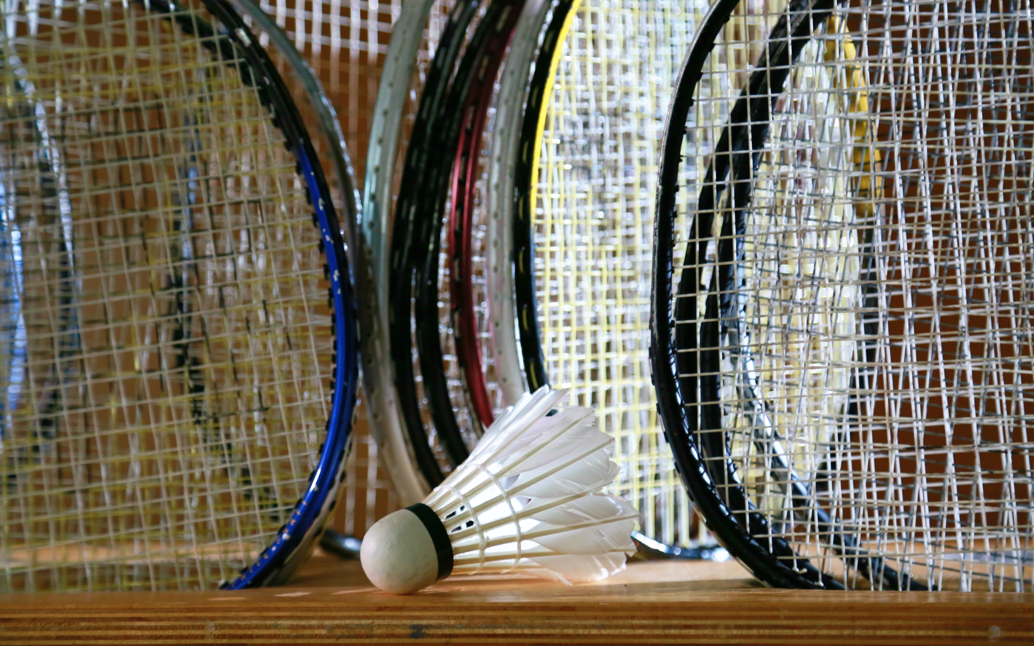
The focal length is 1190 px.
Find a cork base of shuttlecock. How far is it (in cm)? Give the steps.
Pixel: (399, 554)
Edges: (387, 516), (412, 591)
Size in the image = √((412 - 387)² + (591 - 516)²) = 79 px
True size ≈ 2.4 cm
Depth = focal length · true size / size in the image = 1190 · 2.4 / 79 = 36.2 cm
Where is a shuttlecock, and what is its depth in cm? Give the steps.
Pixel: (513, 508)
Edges: (364, 566), (616, 466)
Size in the image = √((616 - 364)² + (566 - 466)²) = 271 px
True size ≈ 8.8 cm
Depth = focal length · true size / size in the image = 1190 · 8.8 / 271 = 38.6 cm
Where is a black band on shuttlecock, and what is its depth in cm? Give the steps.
Pixel: (435, 537)
Edges: (421, 502), (451, 573)
Size in the image = √((451 - 421)² + (573 - 502)²) = 77 px
True size ≈ 2.4 cm
Depth = focal length · true size / size in the image = 1190 · 2.4 / 77 = 37.1 cm
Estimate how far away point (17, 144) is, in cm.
47.7
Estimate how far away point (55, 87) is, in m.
0.459
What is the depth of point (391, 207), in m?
0.465
